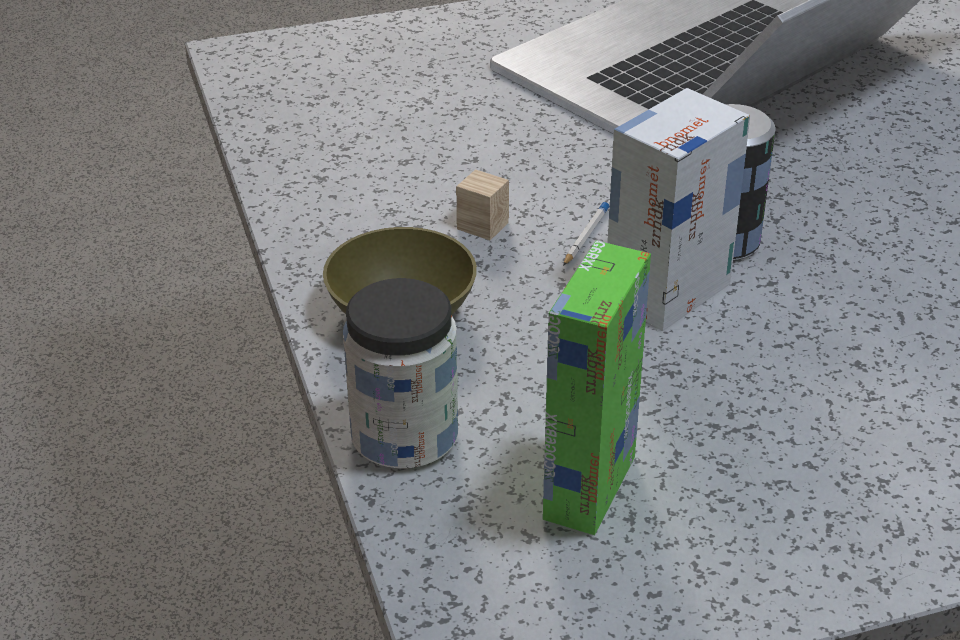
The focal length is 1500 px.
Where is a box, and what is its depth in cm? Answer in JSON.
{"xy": [679, 198], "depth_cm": 115.0}
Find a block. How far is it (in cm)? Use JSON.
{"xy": [482, 204], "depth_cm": 130.9}
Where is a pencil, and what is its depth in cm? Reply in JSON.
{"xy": [586, 232], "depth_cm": 132.5}
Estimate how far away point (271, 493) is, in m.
2.059
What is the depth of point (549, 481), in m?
1.031
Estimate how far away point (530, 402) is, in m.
1.156
